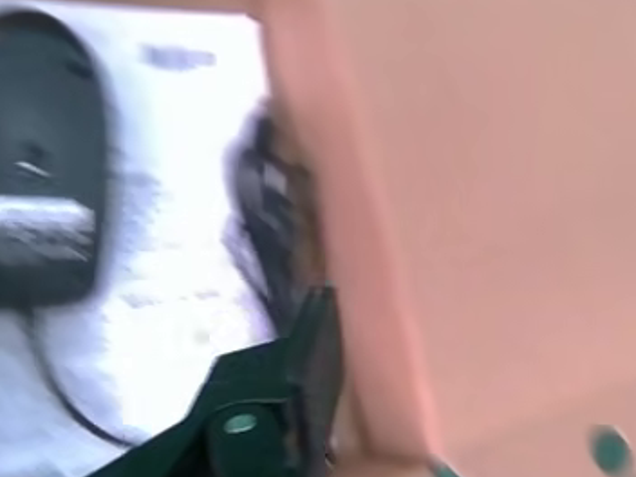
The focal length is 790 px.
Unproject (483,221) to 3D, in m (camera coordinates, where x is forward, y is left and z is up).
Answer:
(0.321, -0.069, 0.007)

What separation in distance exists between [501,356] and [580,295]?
2.18 inches

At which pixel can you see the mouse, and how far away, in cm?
(18, 154), 29.7 cm

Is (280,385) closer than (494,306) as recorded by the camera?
Yes

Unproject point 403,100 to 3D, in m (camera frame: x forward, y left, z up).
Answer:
(0.316, -0.035, 0.055)

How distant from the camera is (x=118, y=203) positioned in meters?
0.324

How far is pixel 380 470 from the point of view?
0.991ft

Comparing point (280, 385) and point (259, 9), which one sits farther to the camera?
point (259, 9)

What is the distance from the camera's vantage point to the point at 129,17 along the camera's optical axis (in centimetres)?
34.2

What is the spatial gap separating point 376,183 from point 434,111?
0.044 meters

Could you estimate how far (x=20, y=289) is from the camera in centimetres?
29.6

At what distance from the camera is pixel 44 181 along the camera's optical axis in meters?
0.299

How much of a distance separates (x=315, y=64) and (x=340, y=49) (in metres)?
0.014

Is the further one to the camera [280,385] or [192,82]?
[192,82]

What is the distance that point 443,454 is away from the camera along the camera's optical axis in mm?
290

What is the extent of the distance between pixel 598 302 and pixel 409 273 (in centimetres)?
10.2

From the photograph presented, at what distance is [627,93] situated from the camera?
0.381 m

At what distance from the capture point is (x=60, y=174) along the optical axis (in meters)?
0.302
